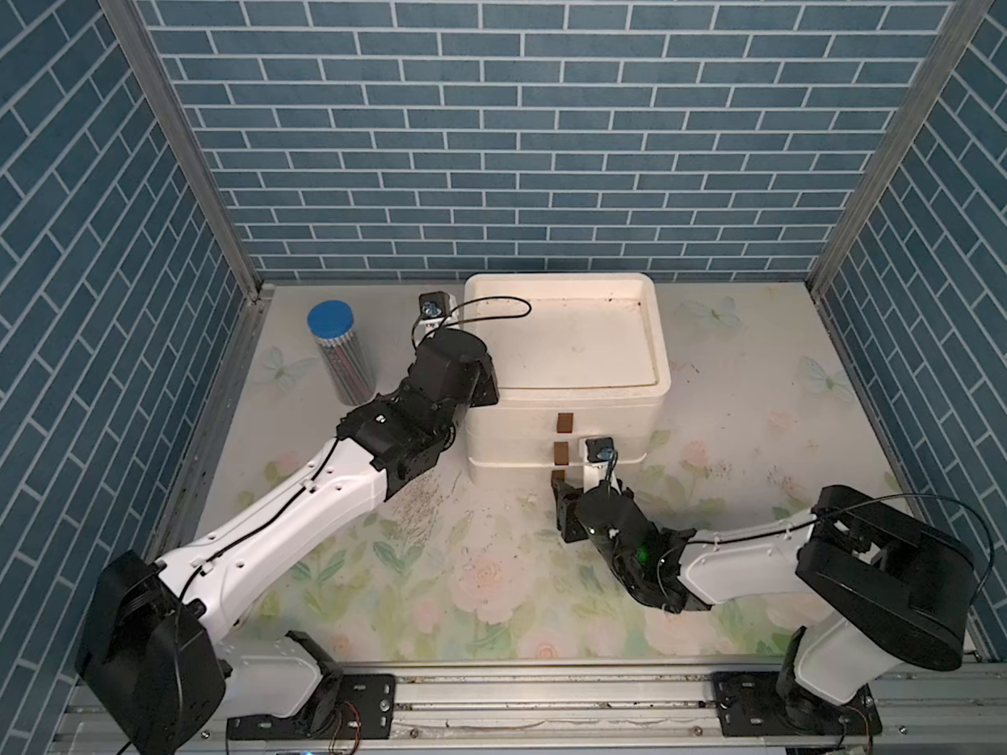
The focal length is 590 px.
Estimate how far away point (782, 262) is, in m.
1.241
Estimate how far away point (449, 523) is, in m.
0.913
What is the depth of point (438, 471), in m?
0.969
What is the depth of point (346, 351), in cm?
93.4
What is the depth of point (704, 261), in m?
1.237
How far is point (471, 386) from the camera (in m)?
0.608
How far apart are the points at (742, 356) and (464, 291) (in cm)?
59.2
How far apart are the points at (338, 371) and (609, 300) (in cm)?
45.0
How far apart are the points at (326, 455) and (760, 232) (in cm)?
97.6
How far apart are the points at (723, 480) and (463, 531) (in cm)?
42.6
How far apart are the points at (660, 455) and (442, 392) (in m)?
0.538
